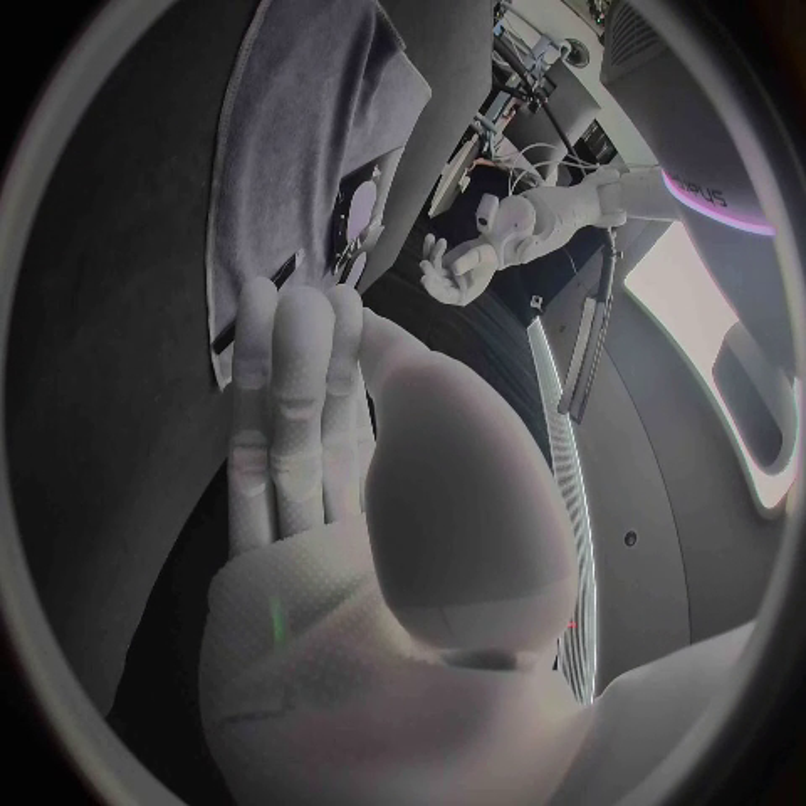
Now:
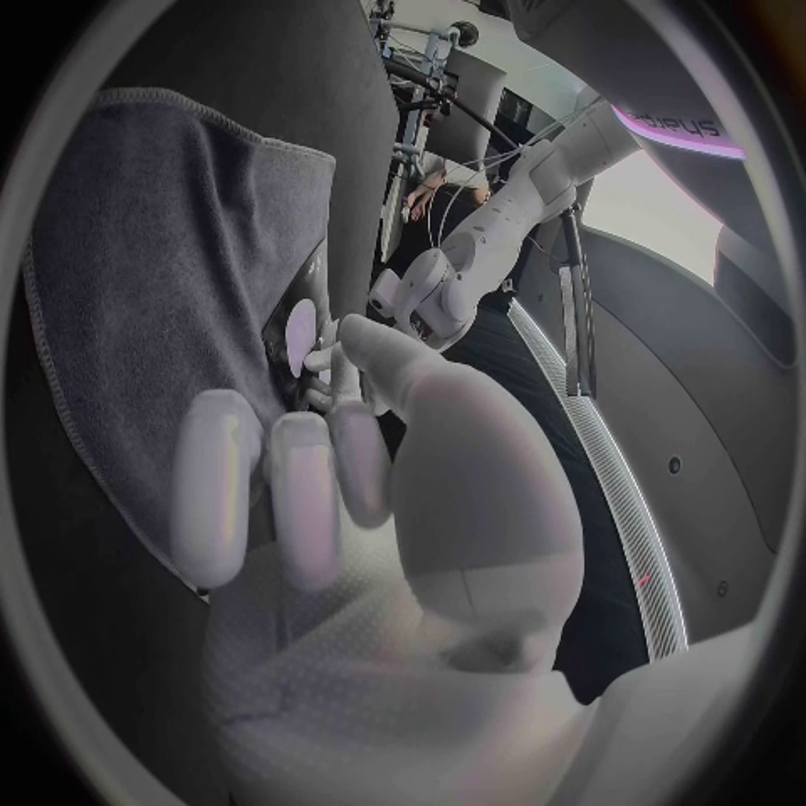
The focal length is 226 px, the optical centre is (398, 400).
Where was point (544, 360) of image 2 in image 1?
[545, 383]
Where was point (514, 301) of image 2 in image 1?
[537, 320]
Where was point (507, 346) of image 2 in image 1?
[517, 353]
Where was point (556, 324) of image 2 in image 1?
[566, 354]
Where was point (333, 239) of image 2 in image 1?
[405, 154]
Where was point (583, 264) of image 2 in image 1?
[608, 303]
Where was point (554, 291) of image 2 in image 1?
[575, 324]
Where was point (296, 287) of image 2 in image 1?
[371, 169]
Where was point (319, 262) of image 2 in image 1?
[391, 164]
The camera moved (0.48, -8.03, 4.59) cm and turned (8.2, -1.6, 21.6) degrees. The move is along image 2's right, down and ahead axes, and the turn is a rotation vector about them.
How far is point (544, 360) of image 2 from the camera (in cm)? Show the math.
In image 1: (545, 383)
Lens distortion: too large to triangulate
Depth by eye ~ 175.3 cm
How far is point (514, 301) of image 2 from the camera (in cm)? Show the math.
In image 1: (537, 320)
Lens distortion: too large to triangulate
Depth by eye ~ 222.4 cm
